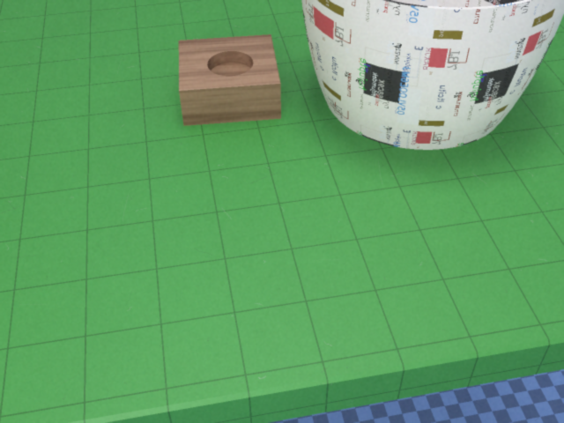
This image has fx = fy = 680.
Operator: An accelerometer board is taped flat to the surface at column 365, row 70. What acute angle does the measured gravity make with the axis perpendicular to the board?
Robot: Around 82 deg.
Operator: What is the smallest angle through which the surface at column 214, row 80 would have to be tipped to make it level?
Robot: Around 0 deg.
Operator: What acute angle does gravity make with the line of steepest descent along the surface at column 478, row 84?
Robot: Around 9 deg.
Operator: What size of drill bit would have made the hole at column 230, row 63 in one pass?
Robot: Around 3.1 centimetres.
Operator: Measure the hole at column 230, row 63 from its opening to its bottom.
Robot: Around 0.9 centimetres.
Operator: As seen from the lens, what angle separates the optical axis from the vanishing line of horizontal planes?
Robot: Around 44 deg.
